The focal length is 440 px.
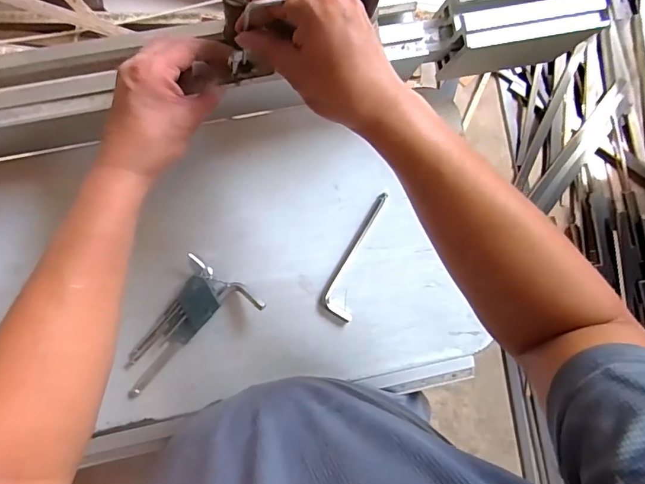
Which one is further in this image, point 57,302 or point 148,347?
point 148,347

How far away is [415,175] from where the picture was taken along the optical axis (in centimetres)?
34.4

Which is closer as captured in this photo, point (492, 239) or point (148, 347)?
point (492, 239)

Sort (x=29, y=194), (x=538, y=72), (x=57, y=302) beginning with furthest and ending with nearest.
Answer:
(x=538, y=72) > (x=29, y=194) > (x=57, y=302)

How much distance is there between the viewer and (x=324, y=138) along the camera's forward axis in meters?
0.54

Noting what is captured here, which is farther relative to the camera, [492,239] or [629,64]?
[629,64]

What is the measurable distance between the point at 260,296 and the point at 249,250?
0.184 ft

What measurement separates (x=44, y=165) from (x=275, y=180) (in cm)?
27.5

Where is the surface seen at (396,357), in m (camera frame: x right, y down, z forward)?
(0.089, 0.140, 0.543)

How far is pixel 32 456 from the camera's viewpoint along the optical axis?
29.1cm

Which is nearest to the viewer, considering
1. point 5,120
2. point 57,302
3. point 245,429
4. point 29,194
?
point 57,302

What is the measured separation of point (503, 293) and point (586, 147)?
1.62 meters

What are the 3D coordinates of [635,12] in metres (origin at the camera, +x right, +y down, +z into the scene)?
(1.243, -0.915, 1.764)

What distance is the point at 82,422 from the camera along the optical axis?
33.0cm

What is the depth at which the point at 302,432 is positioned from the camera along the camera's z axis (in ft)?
1.12

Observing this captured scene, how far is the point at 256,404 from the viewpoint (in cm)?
39.7

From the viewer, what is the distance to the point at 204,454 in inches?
13.37

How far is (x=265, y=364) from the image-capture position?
0.52 meters

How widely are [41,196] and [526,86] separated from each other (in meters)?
1.68

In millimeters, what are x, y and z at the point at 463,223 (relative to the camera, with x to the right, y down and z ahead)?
(112, -15, 354)

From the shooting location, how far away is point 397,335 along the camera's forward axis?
54.1 cm

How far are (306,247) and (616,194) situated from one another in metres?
1.60

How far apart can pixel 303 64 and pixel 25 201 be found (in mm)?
388
